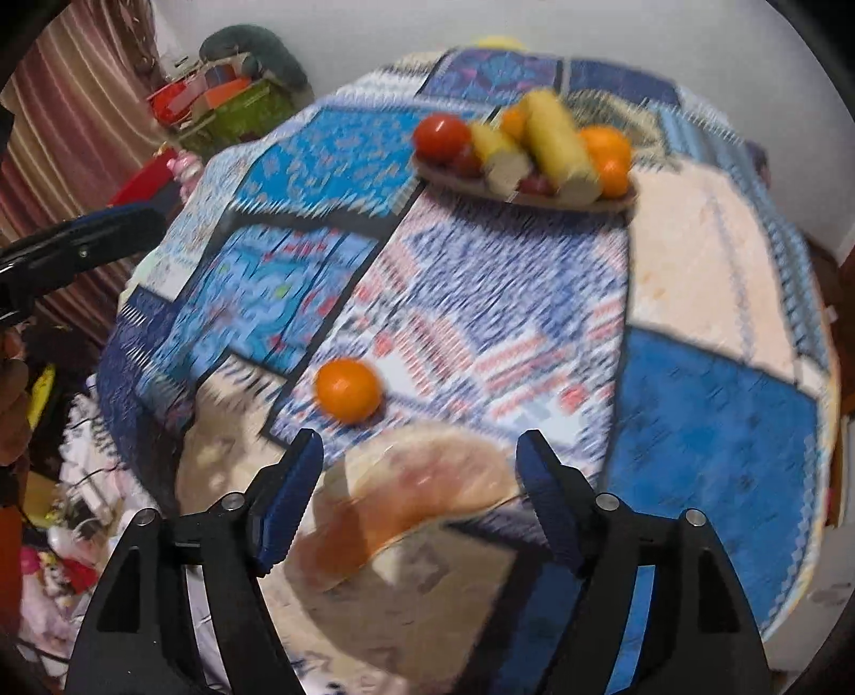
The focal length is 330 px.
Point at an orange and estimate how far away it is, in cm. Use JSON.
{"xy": [348, 389], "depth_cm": 14.7}
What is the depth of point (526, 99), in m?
0.192
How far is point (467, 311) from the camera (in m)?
0.184
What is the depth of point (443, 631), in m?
0.102
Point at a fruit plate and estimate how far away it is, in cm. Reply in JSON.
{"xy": [434, 175], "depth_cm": 20.5}
